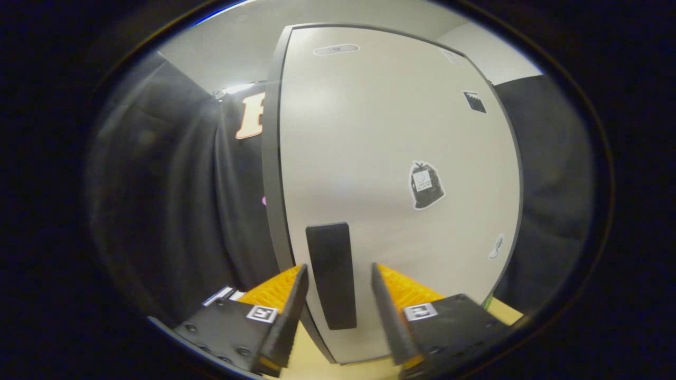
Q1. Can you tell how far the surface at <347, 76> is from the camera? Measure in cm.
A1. 14.4 centimeters

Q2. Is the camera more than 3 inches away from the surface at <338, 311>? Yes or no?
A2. yes

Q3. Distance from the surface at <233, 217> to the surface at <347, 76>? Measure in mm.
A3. 857 millimeters

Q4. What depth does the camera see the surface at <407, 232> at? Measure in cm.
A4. 15.6 centimeters

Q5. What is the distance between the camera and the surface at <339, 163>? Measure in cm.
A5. 14.8 centimeters

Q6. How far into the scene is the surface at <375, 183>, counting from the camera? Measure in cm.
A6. 15.1 centimeters

